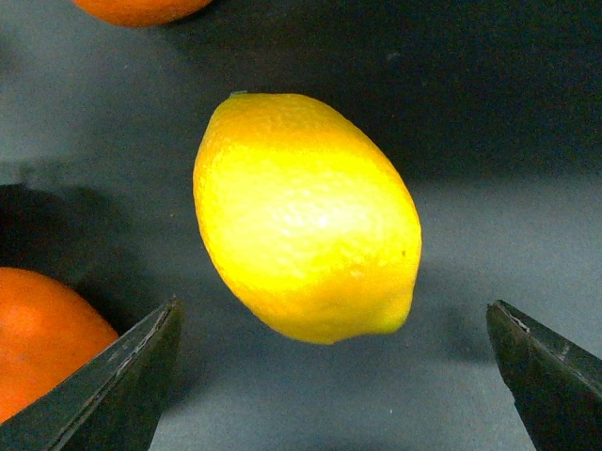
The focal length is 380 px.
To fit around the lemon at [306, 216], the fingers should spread 6.4 cm.
